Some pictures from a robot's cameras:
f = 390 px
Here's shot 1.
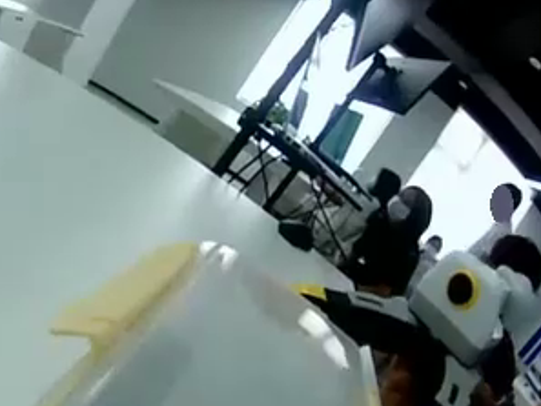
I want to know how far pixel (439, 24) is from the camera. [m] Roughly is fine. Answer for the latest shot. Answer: ~3.8 metres
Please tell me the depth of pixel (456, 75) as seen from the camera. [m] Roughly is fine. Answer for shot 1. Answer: ~4.9 metres
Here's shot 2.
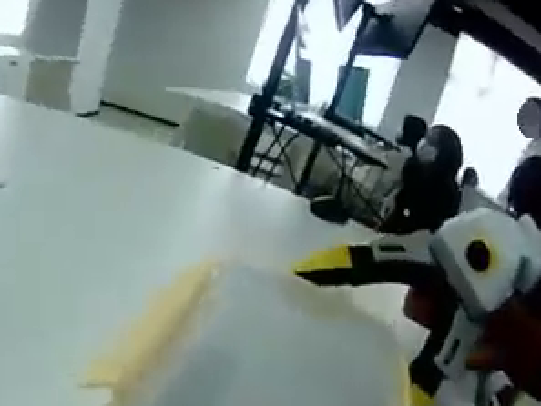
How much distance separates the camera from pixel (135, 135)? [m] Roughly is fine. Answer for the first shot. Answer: ~0.7 metres
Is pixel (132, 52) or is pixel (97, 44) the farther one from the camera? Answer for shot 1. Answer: Pixel (132, 52)
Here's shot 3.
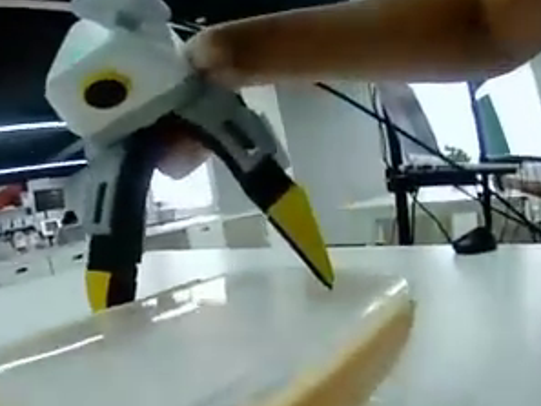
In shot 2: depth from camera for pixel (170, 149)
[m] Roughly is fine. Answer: ~0.8 metres
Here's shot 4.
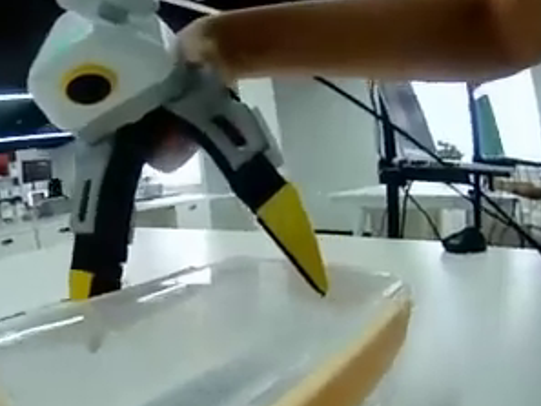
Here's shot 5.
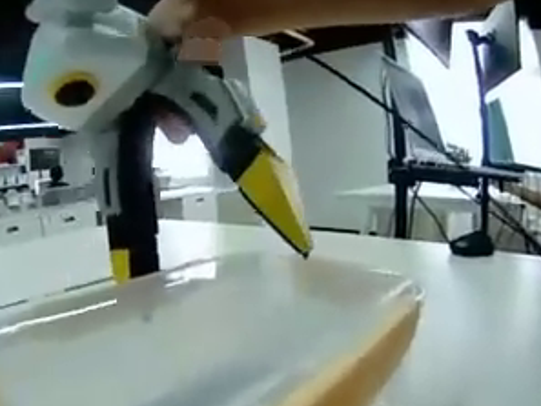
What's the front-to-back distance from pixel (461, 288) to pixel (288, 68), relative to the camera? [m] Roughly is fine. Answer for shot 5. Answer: ~5.3 metres
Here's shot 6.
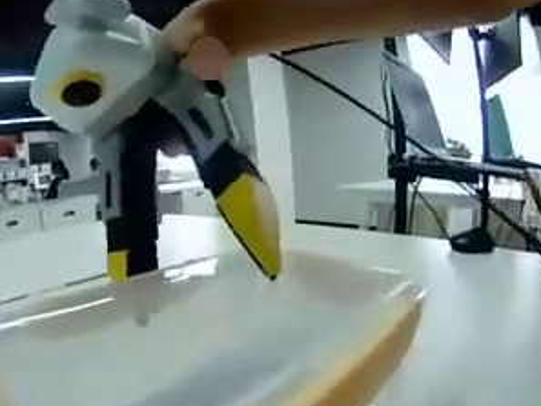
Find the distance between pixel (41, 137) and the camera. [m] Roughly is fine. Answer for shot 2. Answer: ~0.6 metres
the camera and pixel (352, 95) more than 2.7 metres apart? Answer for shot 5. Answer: Yes
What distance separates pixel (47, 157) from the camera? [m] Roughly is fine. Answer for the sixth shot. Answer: ~4.6 metres
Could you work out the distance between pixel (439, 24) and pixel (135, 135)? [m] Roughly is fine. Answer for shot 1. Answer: ~4.4 metres
